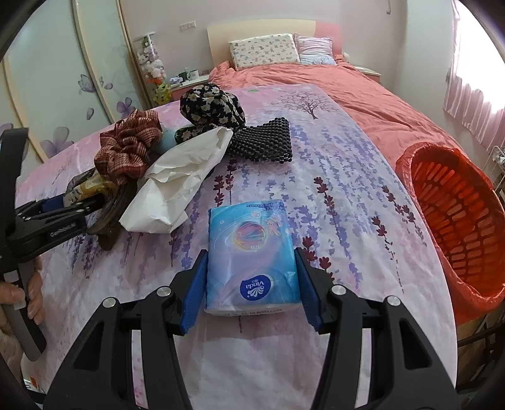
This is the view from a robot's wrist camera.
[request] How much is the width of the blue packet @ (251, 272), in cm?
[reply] 4.7 centimeters wide.
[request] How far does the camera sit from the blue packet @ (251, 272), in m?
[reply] Maybe 0.097 meters.
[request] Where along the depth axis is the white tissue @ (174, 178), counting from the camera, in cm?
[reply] About 13.2 centimeters.
